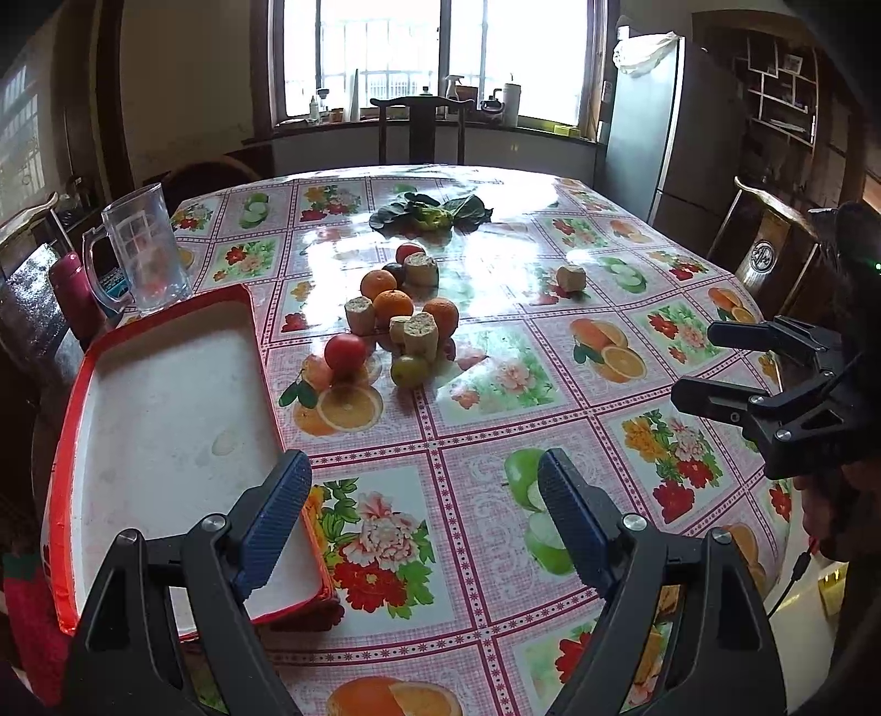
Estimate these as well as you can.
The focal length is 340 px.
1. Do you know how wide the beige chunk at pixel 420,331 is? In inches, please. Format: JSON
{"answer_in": 1.0}
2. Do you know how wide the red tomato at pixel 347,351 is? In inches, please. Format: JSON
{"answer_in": 1.3}
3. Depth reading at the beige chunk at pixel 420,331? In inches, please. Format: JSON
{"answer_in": 9.8}
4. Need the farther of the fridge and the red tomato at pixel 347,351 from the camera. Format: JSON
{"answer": "fridge"}
